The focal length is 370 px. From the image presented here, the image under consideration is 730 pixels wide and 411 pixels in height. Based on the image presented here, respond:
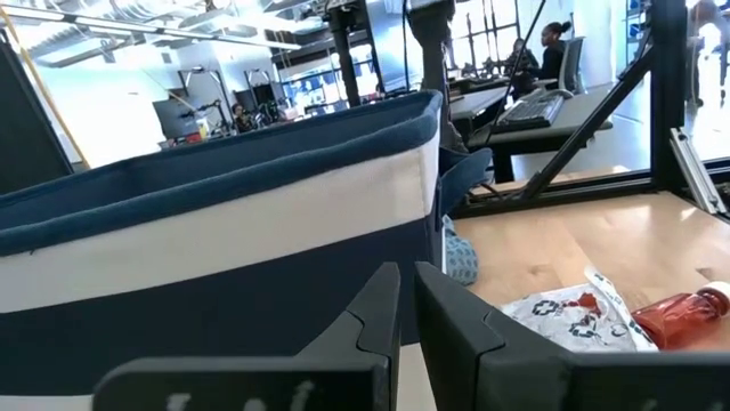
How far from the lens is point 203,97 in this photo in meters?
4.08

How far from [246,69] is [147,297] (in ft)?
15.51

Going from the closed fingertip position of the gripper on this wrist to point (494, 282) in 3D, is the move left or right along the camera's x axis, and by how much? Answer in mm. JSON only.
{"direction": "right", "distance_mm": 159}

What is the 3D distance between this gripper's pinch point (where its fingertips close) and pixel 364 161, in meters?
0.05

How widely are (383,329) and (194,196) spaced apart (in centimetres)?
10.8

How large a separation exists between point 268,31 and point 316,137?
15.429 ft

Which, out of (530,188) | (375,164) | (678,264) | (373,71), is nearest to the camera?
(375,164)

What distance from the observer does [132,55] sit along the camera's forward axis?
12.576 feet

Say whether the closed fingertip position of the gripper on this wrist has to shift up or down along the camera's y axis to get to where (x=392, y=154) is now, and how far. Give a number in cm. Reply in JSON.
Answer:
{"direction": "up", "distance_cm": 4.0}

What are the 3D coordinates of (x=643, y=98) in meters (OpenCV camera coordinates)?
(0.466, -0.186, 0.616)

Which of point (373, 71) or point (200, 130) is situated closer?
point (373, 71)

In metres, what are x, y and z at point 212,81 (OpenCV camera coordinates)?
(-1.747, -1.436, 4.137)

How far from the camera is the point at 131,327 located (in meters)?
0.17

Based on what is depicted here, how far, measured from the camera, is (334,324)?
69mm

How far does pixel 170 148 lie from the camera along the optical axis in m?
0.42

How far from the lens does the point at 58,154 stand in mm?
1998

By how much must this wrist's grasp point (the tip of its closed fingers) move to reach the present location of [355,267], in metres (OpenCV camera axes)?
(-0.016, 0.006, 0.052)

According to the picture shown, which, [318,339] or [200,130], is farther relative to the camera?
[200,130]

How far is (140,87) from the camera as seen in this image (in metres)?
3.84

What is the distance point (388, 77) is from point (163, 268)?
1.11m

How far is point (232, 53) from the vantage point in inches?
169.19

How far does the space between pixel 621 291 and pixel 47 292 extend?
0.50 m

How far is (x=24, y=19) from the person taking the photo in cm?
347.3

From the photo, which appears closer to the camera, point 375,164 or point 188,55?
point 375,164

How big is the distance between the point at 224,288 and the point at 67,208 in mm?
312

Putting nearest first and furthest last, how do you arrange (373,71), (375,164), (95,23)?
(375,164) < (373,71) < (95,23)

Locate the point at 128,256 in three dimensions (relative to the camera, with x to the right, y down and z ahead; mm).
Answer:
(-101, 20, 154)
